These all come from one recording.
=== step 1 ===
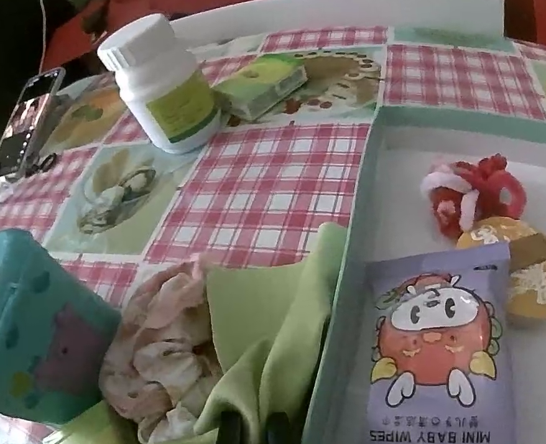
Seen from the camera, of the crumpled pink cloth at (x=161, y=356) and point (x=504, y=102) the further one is point (x=504, y=102).
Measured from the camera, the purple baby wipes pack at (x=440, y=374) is 108 mm away.
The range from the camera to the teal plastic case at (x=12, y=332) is 118 mm.
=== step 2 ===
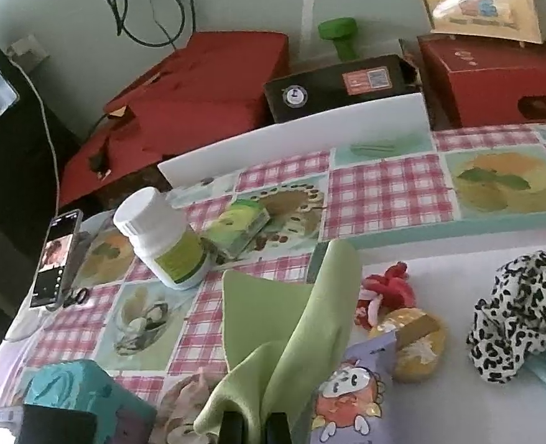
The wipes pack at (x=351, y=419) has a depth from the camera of 181 mm.
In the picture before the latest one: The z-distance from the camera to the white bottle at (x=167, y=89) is 239 mm.
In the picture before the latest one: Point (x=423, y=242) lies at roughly 172 mm from the camera.
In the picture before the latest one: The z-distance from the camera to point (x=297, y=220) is 206 mm.
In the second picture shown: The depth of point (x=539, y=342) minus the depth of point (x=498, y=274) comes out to -52 mm.
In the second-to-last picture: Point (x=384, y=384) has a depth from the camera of 113 mm.
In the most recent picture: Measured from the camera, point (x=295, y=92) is 481 mm away.
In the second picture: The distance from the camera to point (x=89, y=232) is 590 mm.
